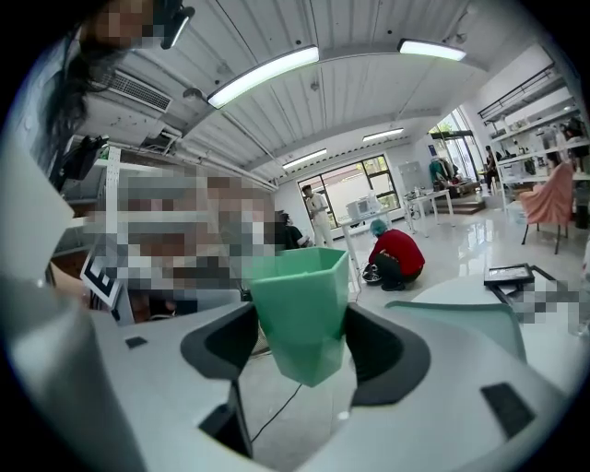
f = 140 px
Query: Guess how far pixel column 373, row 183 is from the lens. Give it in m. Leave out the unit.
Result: 4.48
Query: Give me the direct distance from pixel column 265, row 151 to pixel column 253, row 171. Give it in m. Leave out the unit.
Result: 0.63
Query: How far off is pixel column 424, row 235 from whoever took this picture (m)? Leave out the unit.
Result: 2.16
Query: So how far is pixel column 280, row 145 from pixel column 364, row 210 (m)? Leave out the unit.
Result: 2.37
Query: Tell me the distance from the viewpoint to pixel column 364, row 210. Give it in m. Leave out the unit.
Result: 2.01
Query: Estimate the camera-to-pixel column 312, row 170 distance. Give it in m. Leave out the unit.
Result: 4.57
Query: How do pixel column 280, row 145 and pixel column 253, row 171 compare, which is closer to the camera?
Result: pixel column 280, row 145
